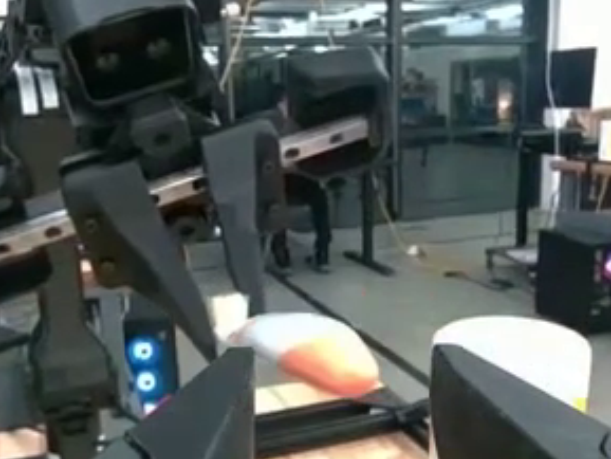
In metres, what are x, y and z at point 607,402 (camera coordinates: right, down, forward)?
(1.181, 0.678, 2.665)

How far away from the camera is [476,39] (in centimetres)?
547.3

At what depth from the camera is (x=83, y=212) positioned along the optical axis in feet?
0.805

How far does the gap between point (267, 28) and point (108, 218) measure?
4975 millimetres

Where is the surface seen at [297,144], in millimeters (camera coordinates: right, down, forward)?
(-4, -34, 281)

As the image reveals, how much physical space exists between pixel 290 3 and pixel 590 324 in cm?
307.2

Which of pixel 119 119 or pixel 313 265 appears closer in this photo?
pixel 119 119

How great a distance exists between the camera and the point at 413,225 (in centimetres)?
562.2

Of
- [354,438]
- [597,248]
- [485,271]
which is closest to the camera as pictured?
[354,438]

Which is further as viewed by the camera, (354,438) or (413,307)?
(413,307)

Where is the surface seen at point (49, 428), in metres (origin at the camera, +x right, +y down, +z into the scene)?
(-0.252, 0.195, 0.659)

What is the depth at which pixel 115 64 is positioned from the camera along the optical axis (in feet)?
0.808

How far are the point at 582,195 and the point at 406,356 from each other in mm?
1440

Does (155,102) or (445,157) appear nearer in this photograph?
(155,102)

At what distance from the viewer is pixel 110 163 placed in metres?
0.261

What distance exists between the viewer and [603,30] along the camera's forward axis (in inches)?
201.08

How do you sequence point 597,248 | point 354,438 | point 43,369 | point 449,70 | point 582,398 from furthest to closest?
1. point 449,70
2. point 597,248
3. point 354,438
4. point 43,369
5. point 582,398

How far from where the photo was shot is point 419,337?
338.0cm

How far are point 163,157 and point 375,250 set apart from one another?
4810 mm

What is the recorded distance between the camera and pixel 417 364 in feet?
9.902

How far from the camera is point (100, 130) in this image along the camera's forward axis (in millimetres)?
259

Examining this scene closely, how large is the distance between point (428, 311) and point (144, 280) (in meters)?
3.632

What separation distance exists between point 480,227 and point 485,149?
2.109 feet
